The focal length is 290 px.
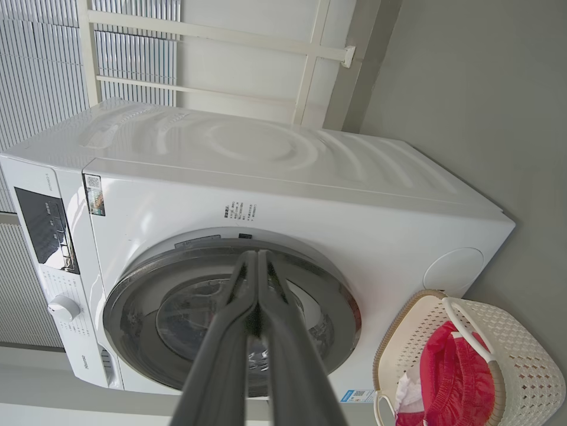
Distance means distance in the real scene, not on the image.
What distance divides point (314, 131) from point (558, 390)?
2.207ft

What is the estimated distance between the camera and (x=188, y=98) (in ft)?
4.21

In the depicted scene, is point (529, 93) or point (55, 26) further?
point (55, 26)

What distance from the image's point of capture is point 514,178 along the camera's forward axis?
21.65 inches

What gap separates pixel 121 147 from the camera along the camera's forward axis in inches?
17.81

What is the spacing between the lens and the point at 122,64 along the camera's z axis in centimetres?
118.9

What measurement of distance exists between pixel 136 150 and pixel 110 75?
1.03 m

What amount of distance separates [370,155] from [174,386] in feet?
2.19

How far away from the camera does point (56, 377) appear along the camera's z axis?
1.72 meters

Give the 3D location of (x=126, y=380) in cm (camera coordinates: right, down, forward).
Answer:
(-37.1, 39.5, 61.4)

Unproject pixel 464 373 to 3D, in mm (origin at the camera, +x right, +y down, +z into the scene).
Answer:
(288, 257, 474)

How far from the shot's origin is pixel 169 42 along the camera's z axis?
1.17 m

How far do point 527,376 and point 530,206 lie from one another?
27.0 centimetres

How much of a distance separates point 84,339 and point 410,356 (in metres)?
0.68

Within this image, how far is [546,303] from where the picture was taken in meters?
0.46

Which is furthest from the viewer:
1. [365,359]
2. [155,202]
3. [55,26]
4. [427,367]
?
[55,26]

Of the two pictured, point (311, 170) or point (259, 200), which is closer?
point (259, 200)

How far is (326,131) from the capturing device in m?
0.82

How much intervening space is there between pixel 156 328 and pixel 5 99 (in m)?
1.40

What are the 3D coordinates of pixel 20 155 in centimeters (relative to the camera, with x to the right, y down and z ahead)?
(-36.3, -8.1, 36.1)

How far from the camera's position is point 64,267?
43.8 centimetres

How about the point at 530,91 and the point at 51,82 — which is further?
the point at 51,82

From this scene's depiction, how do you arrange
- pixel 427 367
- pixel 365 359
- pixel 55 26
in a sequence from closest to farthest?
pixel 427 367
pixel 365 359
pixel 55 26
